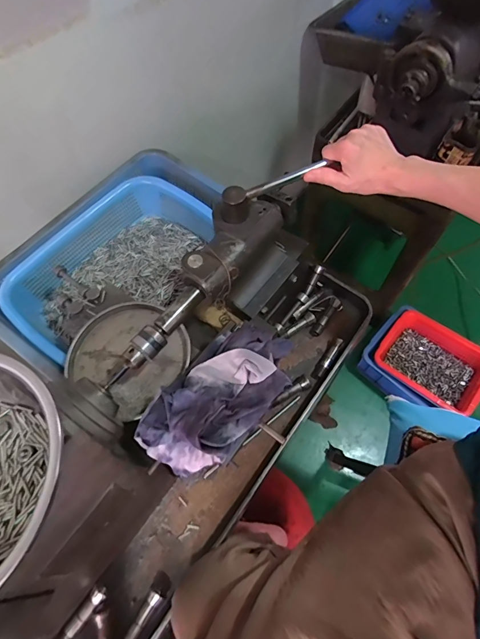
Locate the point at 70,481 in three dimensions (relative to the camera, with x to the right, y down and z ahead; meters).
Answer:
(-0.148, 0.142, 0.344)

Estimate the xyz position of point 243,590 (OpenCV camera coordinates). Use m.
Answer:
(0.006, 0.273, 0.392)

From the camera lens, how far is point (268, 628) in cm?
33.0

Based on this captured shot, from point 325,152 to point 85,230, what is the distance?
441 millimetres

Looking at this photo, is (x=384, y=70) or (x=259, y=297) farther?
(x=384, y=70)

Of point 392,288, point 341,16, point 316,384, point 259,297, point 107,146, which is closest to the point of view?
point 259,297

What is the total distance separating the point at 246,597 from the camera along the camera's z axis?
38.4cm

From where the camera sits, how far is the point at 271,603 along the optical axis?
0.358 metres

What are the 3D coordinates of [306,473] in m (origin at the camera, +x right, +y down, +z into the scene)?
(0.216, 0.490, 1.197)

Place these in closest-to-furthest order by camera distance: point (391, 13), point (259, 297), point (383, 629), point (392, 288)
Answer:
point (383, 629), point (259, 297), point (391, 13), point (392, 288)

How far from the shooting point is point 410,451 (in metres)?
0.522

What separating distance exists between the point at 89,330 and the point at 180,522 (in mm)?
308

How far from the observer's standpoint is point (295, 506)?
823 mm

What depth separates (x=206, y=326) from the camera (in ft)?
1.738

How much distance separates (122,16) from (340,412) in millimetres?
1211

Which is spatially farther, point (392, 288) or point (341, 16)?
point (392, 288)

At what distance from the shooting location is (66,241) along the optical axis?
0.636 meters

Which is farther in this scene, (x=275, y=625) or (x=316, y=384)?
(x=316, y=384)

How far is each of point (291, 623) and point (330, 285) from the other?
1.641 ft

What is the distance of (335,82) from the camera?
116.3cm

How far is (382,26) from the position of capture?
872 mm

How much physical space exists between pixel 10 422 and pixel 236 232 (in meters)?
0.300

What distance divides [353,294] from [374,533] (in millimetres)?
411
